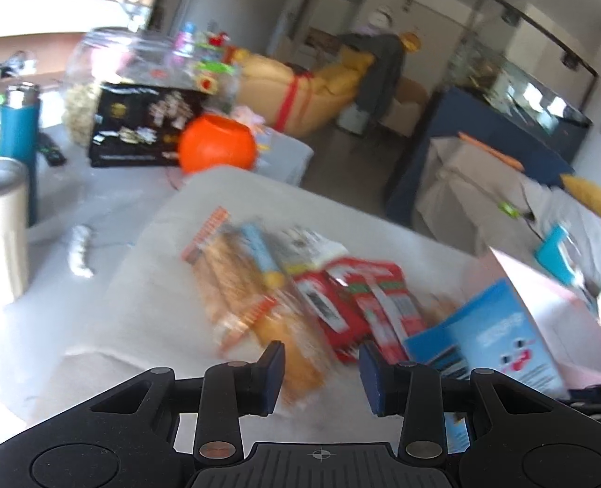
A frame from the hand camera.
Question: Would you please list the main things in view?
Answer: I can see a black gripper, clear and red packages, a blue printed package, an open pale box, a dark printed package, a rounded orange object, a clear jar, two drink containers and yellow seating.

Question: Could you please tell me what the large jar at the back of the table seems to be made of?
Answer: It seems to be made of clear plastic or glass.

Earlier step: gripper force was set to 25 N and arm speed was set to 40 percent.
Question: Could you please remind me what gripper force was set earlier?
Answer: 25 N.

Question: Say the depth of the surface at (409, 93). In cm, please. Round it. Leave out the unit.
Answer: 276

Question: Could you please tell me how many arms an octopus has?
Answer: An octopus has eight arms.

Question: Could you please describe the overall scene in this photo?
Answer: A black two-fingered gripper is held over a pale table surface with several packaged items on it. Around them are drink containers, a dark printed package and a rounded orange object. The background is a blurry indoor room with padded yellow seating.

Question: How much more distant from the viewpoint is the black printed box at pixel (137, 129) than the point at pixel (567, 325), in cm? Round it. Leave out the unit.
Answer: 20

